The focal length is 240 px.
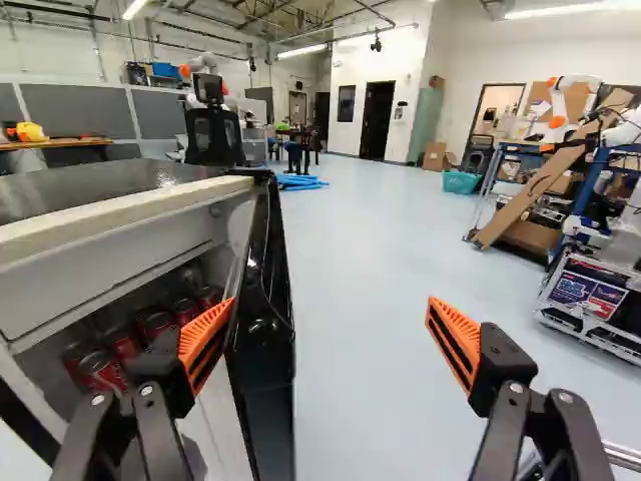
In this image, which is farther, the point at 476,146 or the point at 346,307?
the point at 476,146

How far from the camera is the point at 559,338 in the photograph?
4.036ft

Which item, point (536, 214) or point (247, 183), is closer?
point (247, 183)

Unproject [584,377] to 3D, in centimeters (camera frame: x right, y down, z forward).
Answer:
(113.6, 56.9, 103.1)

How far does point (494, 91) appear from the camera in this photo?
5.142 m

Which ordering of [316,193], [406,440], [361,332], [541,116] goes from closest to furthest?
[406,440] < [361,332] < [316,193] < [541,116]

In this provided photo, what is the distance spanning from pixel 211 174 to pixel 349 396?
0.864 m

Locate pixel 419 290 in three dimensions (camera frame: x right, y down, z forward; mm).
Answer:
(566, 255, 1534)

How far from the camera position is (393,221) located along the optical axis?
2639 millimetres

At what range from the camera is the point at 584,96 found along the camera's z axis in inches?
128.46

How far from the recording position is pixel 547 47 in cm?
441.1

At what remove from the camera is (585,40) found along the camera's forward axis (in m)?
4.019

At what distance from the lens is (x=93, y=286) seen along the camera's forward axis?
34.5cm

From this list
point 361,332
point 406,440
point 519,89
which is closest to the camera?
point 406,440

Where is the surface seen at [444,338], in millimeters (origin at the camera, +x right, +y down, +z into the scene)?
(73, 56, 153)

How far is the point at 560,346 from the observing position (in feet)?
3.884

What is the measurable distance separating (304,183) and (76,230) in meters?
3.609

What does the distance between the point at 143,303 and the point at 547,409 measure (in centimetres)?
69.5

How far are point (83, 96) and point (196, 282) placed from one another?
2.893m

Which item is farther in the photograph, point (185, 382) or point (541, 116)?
point (541, 116)

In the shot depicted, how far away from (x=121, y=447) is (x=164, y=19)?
8655 mm

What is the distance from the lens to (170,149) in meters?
2.900

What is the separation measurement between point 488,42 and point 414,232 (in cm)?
563.3
